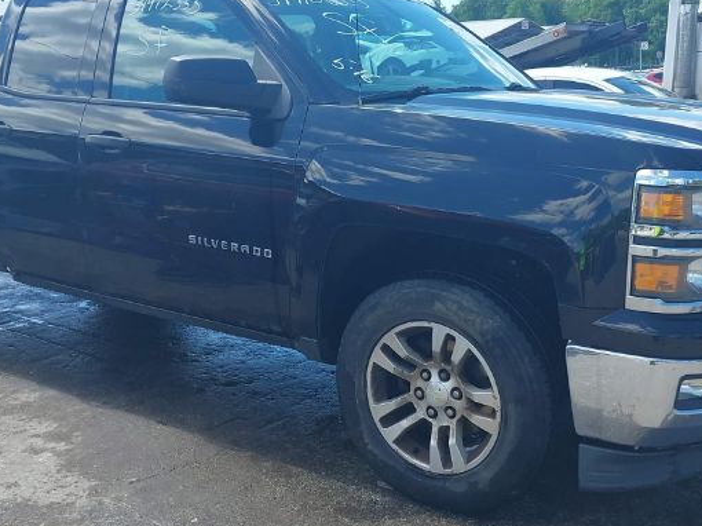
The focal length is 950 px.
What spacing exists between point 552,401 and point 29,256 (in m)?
2.79

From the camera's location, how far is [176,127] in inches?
155

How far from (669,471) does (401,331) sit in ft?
3.29

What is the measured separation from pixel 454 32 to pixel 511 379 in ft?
7.30

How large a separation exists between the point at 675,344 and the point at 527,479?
2.41 feet

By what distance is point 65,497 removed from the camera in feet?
11.5

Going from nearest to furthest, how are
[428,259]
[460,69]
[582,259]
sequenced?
[582,259] → [428,259] → [460,69]

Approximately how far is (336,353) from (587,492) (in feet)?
3.58

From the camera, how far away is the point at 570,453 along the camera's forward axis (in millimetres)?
3955

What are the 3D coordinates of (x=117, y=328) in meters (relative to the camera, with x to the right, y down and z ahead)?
(-1.44, 0.40, 5.86)

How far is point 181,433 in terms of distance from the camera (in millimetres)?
4150

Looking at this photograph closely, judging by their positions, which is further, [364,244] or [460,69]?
[460,69]

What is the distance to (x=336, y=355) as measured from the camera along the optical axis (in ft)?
12.3

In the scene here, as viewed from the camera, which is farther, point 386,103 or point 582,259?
point 386,103

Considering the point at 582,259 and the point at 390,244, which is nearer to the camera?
the point at 582,259

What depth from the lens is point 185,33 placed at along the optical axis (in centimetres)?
409

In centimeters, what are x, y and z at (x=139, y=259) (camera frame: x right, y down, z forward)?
(-93, -2, 415)

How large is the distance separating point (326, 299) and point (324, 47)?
103 cm

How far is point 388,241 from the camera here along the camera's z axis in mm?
3466

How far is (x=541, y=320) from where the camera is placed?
325 centimetres

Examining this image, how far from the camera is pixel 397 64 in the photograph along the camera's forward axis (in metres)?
4.03

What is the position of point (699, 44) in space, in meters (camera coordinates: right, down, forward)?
(4.52, -2.83, 12.24)

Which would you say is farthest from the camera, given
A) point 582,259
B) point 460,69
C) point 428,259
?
point 460,69
